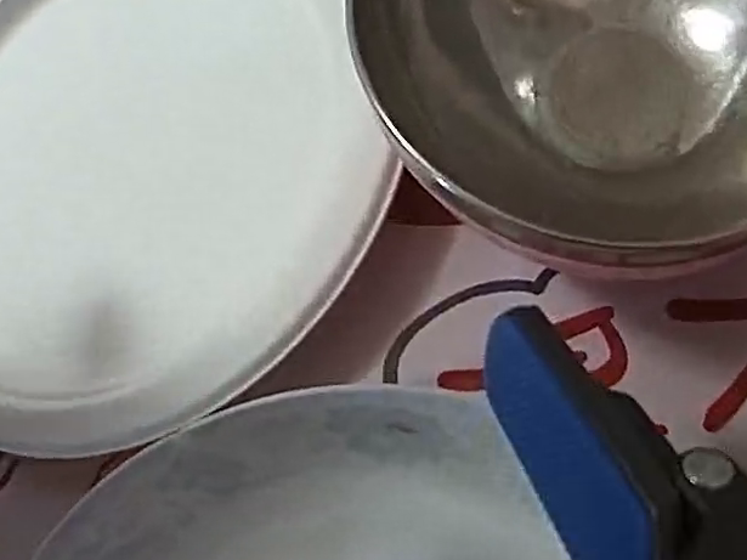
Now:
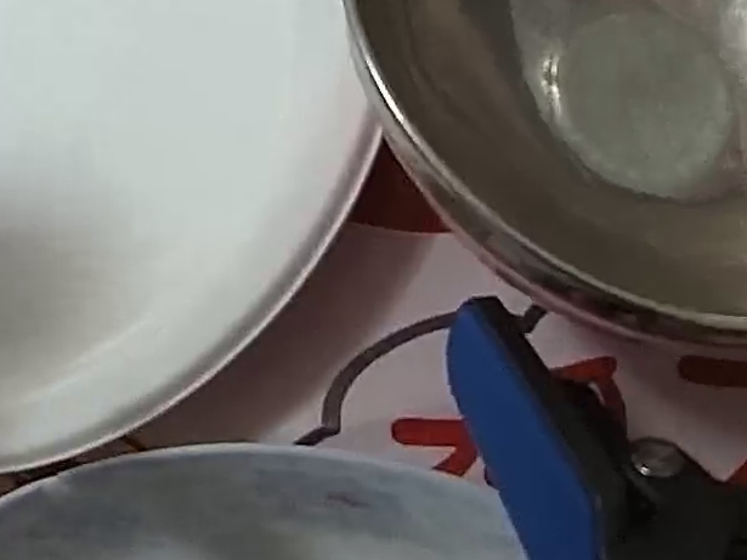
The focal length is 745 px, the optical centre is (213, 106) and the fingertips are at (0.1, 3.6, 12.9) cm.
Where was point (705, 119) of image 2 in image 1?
[658, 101]
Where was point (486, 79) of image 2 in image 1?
[475, 104]
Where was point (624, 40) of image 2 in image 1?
[584, 53]
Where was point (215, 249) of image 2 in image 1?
[281, 253]
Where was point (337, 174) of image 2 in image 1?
[373, 185]
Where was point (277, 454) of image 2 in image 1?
[342, 392]
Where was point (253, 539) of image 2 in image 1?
[331, 471]
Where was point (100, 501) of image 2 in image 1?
[209, 451]
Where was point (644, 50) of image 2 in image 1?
[606, 57]
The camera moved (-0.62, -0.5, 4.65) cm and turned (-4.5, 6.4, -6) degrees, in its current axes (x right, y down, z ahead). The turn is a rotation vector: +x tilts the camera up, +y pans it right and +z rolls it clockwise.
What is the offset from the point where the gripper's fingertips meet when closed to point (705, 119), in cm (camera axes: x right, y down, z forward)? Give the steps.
Match in image 1: (658, 101)
Lens distortion: too large to triangulate
Depth: about 11.7 cm
Right of the camera: about 9.2 cm
Down from the camera: about 0.2 cm
Offset = (right, down, depth) - fingertips = (9.2, 0.2, 11.7) - (0.1, 3.6, 12.9) = (9.1, -3.4, -1.2) cm
Is that point where the fingertips would close? no
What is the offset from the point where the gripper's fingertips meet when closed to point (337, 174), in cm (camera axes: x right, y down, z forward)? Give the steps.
Match in image 1: (373, 185)
Lens distortion: small
With the camera's turn undone = (373, 185) rotated by (4.5, -6.4, 6) degrees = (281, 137)
Disparity in x = 281 - 337 = -56 px
Pixels from centre = 281 - 213 = 68 px
Depth = (focal length * move right - pixels from centre * move ahead) / disparity = (745 * (-0.62) - 68 * 4.65) / (-56) = (-461.9 - 316.2) / (-56) = -778.1 / (-56) = 13.9 cm
Right of the camera = (x - centre x) * depth / focal length = (337 - 213) * 13.9 / 745 = 2.3 cm
Down from the camera = (y - centre y) * depth / focal length = (174 - 106) * 13.9 / 745 = 1.3 cm
Offset = (right, down, depth) - fingertips = (2.3, 1.3, 13.9) - (0.1, 3.6, 12.9) = (2.2, -2.3, 1.0) cm
Is that point where the fingertips would close? no
